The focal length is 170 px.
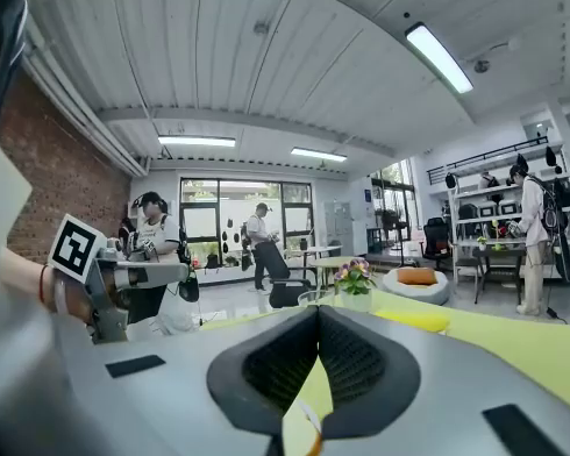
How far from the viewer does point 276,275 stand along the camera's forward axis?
1.68 meters

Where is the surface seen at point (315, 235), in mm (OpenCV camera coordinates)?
(855, 217, 4825)

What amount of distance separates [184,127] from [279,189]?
8.905 ft

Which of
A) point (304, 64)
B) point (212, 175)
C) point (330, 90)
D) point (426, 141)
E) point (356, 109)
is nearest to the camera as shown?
point (304, 64)

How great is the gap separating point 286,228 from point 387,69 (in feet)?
13.02

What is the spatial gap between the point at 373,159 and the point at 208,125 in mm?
3730

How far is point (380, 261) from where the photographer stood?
3.84 meters

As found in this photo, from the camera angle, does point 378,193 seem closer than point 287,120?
No

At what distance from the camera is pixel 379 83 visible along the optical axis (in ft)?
5.24

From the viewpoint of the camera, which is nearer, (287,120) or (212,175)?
(287,120)

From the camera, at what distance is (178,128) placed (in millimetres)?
2584

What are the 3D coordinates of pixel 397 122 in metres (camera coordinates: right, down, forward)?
(1.891, -1.856, 2.338)

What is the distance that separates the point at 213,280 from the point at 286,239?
207.3cm

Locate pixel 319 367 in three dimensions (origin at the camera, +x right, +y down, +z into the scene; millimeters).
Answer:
(51, 250, 264)

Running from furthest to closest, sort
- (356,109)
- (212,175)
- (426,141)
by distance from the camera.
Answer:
(212,175), (426,141), (356,109)

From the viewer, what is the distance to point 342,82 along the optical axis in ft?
5.57

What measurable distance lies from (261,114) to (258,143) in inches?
35.20

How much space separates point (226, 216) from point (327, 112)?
3.27 m

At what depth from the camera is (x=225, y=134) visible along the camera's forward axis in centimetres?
293.5

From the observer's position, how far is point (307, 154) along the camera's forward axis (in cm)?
304.8

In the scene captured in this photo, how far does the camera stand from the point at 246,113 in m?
2.39

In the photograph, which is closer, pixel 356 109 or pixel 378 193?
pixel 356 109

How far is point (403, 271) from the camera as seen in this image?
2116 mm
